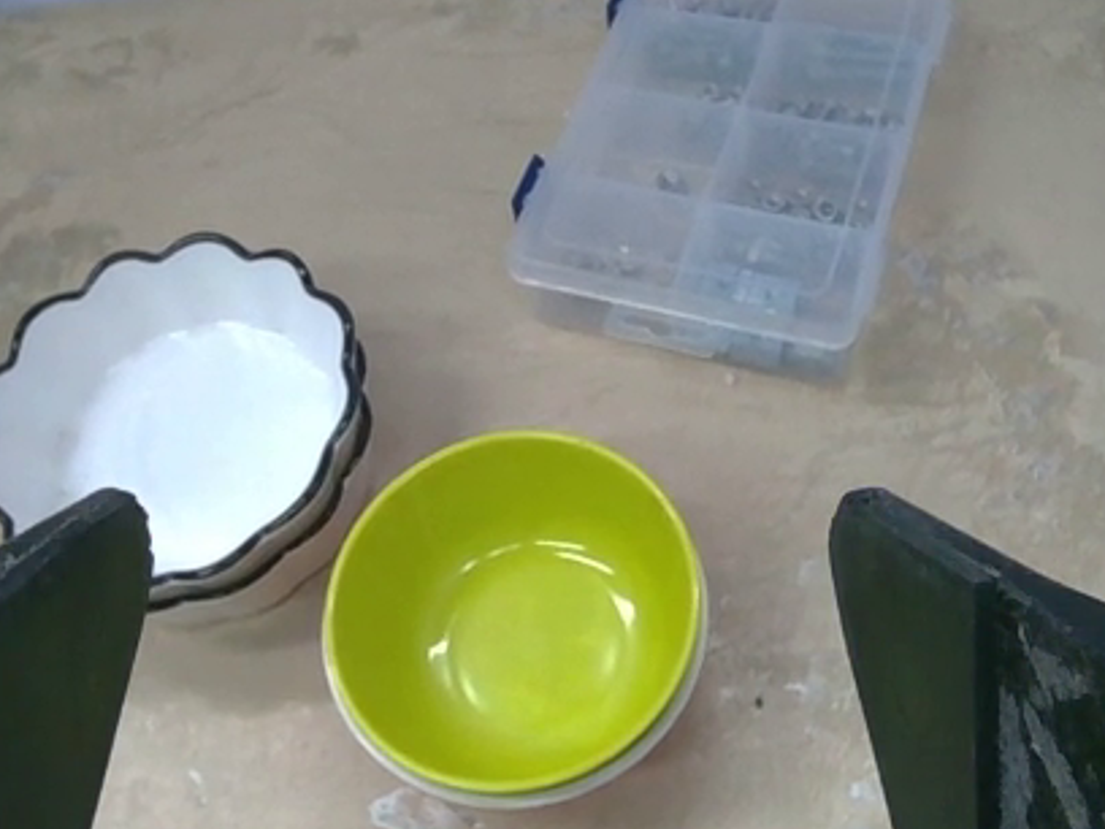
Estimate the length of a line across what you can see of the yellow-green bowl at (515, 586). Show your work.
Physical span ≈ 10.9 cm
Opposite edges: (498, 791), (527, 435)
Span in pixels = sqrt((527 - 498)^2 + (791 - 435)^2) = 357 px
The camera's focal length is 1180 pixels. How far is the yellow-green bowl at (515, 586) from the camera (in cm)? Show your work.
Depth = focal length * physical span / span in pixels = 1180 * 10.9 / 357 = 36.0 cm
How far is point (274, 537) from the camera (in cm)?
38.1
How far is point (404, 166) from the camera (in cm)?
54.5
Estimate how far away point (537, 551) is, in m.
0.398
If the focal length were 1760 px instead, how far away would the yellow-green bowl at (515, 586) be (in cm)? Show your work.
Depth = focal length * physical span / span in pixels = 1760 * 10.9 / 357 = 53.7 cm
